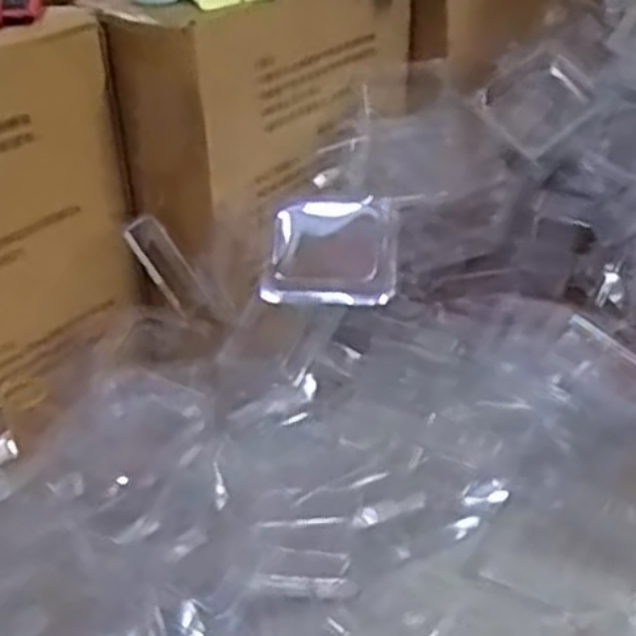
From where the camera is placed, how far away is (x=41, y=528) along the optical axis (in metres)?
0.577

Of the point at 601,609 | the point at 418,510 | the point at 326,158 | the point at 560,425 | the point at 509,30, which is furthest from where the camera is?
the point at 509,30

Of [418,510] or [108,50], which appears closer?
[418,510]

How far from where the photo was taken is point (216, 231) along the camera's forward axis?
0.662 meters

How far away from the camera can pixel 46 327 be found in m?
0.650

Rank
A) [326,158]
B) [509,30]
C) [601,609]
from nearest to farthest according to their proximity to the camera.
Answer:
[601,609]
[326,158]
[509,30]

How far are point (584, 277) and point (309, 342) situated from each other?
261 millimetres

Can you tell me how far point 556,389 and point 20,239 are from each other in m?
0.365

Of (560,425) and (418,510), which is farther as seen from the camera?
(560,425)

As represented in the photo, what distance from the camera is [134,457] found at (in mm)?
611

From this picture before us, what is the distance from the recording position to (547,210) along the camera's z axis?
76.6cm

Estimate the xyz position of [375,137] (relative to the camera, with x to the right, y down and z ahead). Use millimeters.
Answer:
(44, -139, 740)

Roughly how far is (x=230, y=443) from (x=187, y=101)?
0.734 ft

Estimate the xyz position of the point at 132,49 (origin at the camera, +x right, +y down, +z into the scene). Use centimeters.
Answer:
(-12.1, -17.6, 64.1)

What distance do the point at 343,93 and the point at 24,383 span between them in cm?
33.0

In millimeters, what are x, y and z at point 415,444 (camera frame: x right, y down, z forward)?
(62, 80, 610)

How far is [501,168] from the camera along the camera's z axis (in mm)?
746

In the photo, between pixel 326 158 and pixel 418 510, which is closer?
pixel 418 510

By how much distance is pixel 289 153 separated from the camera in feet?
2.385

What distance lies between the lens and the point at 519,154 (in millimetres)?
744

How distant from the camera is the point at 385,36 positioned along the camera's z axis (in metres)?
0.804

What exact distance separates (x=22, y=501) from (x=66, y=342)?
126 millimetres

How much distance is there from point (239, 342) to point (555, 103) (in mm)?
310
